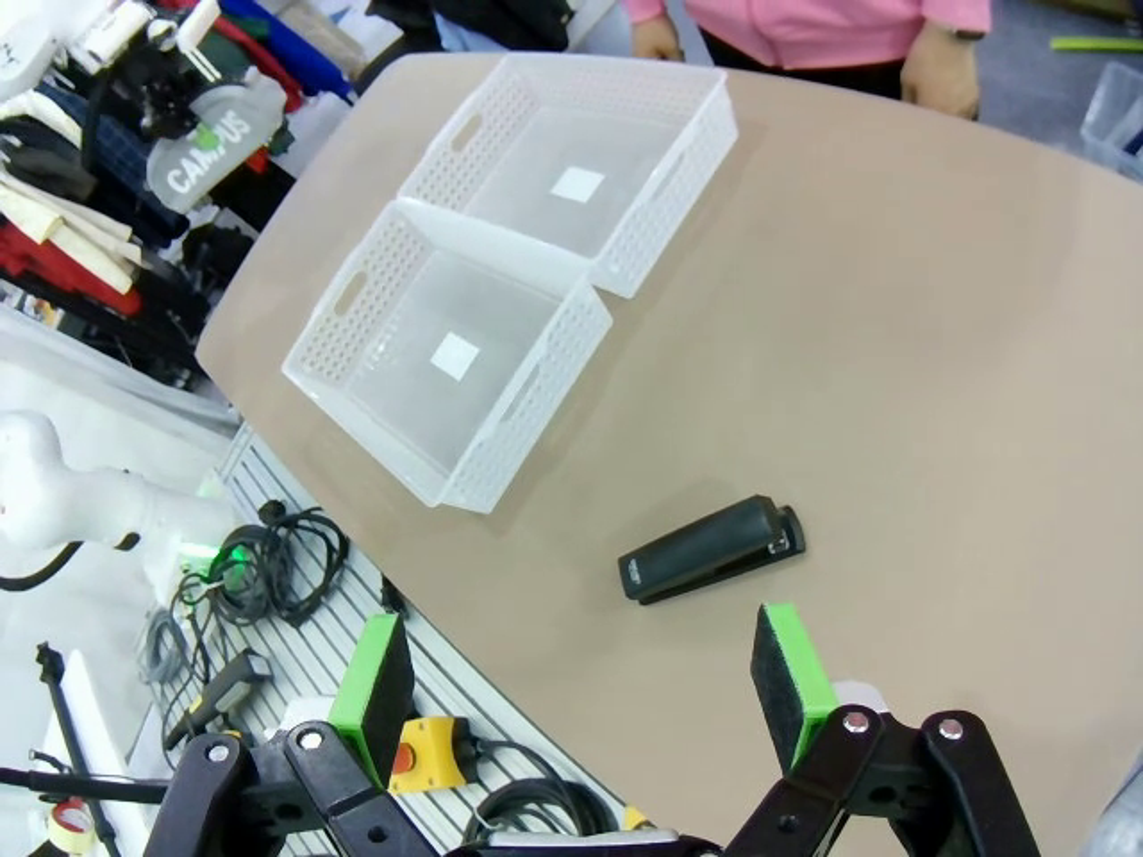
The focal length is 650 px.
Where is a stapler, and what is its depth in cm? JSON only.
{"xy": [709, 550], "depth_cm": 38.3}
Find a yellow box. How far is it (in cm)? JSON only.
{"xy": [422, 756], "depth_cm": 57.4}
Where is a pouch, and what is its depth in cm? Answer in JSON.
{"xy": [213, 149], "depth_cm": 62.6}
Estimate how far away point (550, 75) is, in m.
0.619
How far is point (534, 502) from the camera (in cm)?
51.2
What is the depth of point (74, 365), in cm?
167.6
